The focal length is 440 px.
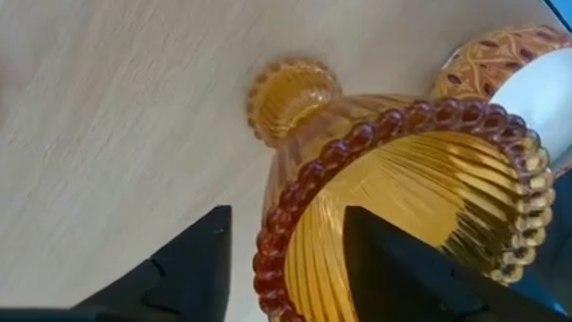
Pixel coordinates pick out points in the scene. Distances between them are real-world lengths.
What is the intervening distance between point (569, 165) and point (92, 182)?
190 millimetres

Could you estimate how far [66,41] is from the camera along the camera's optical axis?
137mm

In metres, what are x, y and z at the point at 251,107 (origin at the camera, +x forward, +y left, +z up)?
(0.165, 0.014, 0.021)

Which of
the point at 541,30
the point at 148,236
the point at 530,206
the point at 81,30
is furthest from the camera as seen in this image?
the point at 148,236

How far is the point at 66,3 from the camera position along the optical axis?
0.258 metres

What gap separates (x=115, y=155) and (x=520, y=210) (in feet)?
0.434

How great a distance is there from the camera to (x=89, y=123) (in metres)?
0.152

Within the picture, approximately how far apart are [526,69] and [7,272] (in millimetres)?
213

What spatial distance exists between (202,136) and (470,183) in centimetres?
9.7

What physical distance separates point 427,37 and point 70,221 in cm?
16.1

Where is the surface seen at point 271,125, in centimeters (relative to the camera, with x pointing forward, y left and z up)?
(15.5, 0.6, 1.3)

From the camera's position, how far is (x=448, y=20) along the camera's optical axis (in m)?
0.175

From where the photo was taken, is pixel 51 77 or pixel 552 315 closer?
pixel 552 315

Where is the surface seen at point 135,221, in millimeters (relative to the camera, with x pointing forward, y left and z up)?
(177, 63, -25)

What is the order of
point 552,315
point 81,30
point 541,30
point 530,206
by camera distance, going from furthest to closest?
point 541,30, point 81,30, point 530,206, point 552,315

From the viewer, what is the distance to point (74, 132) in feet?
0.500

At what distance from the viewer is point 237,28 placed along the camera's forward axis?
152 mm

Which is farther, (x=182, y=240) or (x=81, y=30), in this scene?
(x=81, y=30)

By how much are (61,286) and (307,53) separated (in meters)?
0.143

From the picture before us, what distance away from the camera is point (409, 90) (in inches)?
7.31

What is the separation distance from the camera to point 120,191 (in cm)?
16.9

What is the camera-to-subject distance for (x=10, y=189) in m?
0.155

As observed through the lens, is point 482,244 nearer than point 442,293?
No
